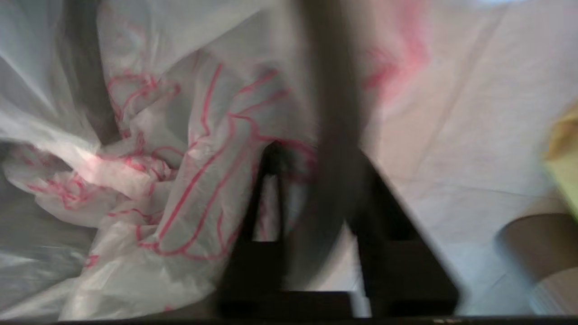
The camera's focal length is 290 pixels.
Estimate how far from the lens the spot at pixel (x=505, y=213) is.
about 48.1 centimeters
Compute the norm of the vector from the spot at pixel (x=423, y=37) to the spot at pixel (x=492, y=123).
about 16.1 centimeters
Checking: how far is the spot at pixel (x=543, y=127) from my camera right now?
about 37.7 centimeters
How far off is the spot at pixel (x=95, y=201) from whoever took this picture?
about 17.8 centimeters
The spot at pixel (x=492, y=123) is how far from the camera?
about 37.8 centimeters
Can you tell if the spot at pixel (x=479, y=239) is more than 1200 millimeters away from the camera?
no
